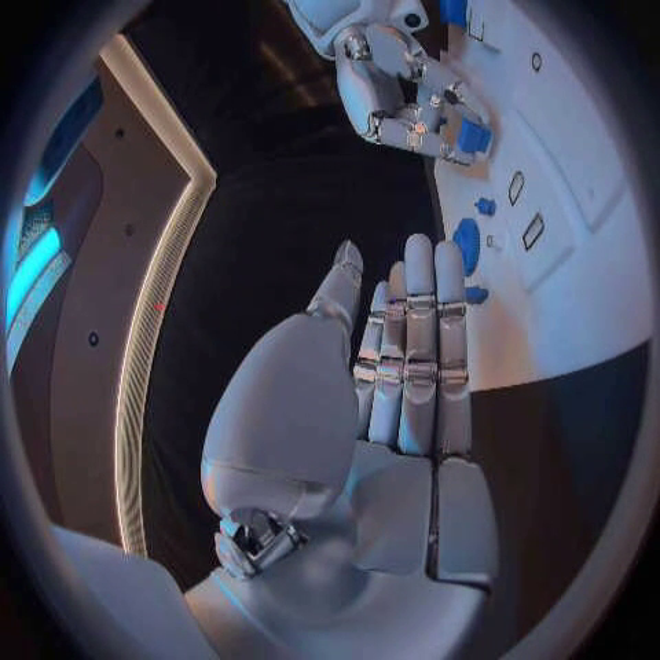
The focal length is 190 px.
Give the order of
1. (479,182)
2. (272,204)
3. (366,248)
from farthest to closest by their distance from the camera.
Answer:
(272,204) → (366,248) → (479,182)

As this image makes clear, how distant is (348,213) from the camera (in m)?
0.71

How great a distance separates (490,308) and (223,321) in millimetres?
877

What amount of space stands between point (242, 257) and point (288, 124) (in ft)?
2.42

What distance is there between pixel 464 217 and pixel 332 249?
0.54 metres

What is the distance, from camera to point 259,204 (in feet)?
2.88

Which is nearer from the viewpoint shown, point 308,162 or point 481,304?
point 481,304

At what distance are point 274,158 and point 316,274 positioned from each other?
2.808 feet

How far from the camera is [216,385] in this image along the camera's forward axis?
0.67 meters

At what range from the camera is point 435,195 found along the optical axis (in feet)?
1.03

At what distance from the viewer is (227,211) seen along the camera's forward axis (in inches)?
37.67

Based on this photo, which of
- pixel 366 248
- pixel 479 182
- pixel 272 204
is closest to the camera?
pixel 479 182

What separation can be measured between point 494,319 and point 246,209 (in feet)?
3.72

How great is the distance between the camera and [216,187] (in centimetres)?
111.1

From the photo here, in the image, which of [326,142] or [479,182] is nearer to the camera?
[479,182]

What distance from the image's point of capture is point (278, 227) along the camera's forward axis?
0.79 meters

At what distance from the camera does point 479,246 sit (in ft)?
0.54

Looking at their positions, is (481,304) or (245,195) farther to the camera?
(245,195)

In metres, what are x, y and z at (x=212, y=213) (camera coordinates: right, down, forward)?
(-0.836, -0.631, 1.009)

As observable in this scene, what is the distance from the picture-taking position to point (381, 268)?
63.2cm

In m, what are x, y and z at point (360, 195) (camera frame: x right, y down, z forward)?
(0.111, -0.462, 0.723)

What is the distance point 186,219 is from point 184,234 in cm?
9.9

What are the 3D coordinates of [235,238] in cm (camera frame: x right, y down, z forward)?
(-52.5, -38.5, 85.7)
